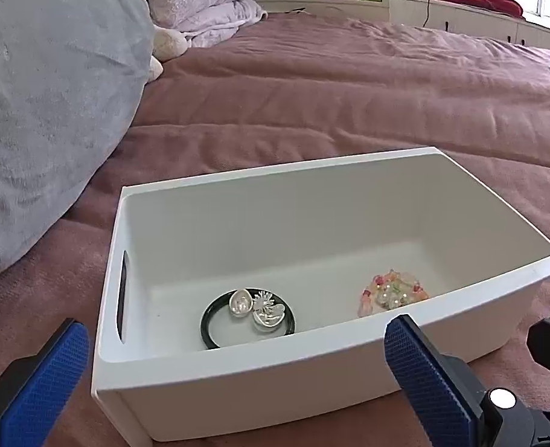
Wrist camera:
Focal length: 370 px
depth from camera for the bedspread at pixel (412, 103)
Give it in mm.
552 mm
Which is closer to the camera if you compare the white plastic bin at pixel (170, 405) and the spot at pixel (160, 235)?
the white plastic bin at pixel (170, 405)
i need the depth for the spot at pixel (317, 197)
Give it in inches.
12.4 in
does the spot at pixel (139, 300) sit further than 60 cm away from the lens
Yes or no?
no
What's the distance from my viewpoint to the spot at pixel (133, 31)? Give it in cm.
38.4 cm
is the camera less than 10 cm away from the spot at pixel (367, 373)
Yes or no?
no
